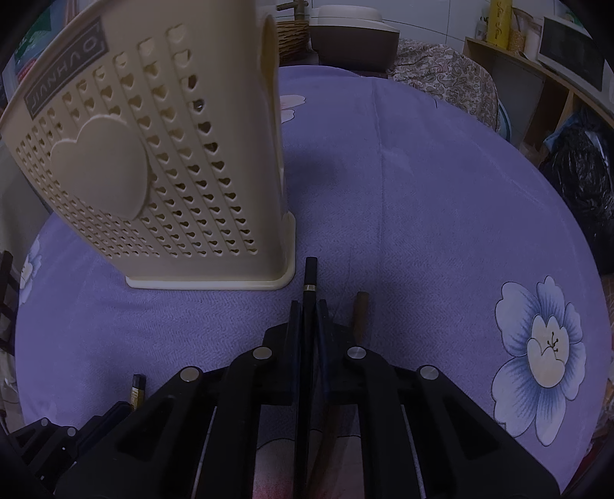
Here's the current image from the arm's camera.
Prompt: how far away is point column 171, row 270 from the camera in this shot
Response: Looks like 12.3 cm.

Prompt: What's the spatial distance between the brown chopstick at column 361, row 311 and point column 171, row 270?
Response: About 11.2 cm, straight-line.

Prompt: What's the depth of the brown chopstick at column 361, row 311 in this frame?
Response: The camera is 12.3 cm from the brown chopstick at column 361, row 311.

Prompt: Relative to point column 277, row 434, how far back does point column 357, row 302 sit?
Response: It's 3.6 cm farther away.

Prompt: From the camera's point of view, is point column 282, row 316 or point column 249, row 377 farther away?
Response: Point column 282, row 316.

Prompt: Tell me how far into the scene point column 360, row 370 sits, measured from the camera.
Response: About 7.1 cm.

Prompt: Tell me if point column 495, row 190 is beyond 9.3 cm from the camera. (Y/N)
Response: Y

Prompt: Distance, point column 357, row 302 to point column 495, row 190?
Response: Approximately 19.8 cm.

